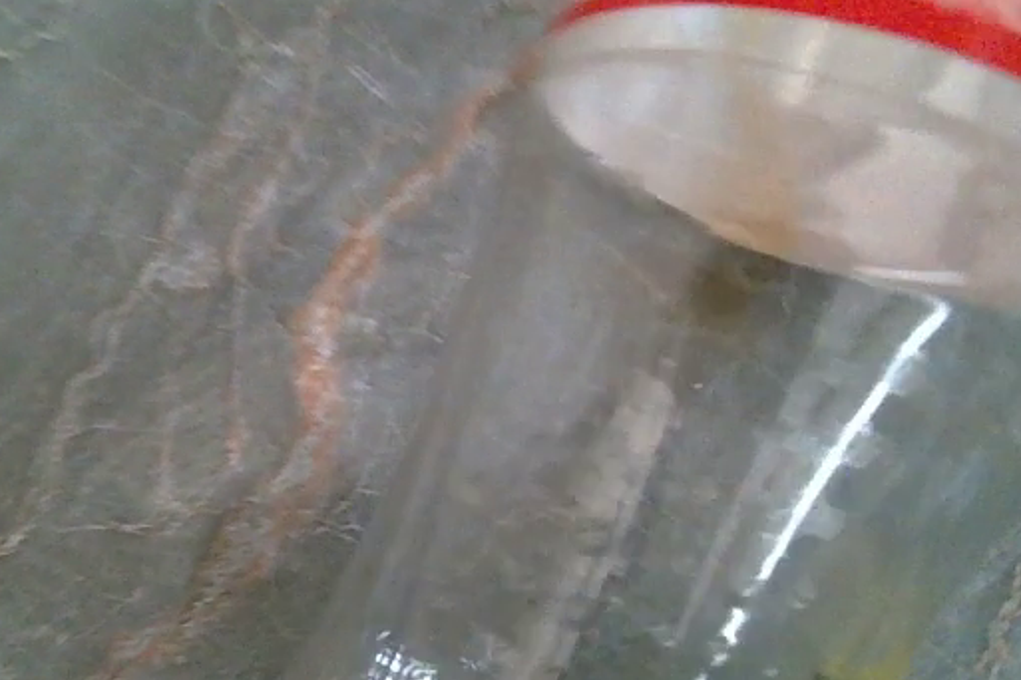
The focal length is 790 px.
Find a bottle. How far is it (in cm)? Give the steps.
Pixel: (737, 420)
Edge pixels: (447, 352), (965, 576)
Size in pixels = √((965 - 447)² + (576 - 352)²) = 564 px
Physical size ≈ 8.1 cm
Distance = focal length × physical size / size in pixels = 790 × 8.1 / 564 = 11.3 cm
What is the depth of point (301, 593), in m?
0.13
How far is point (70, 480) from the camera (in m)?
0.13
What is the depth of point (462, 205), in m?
0.12
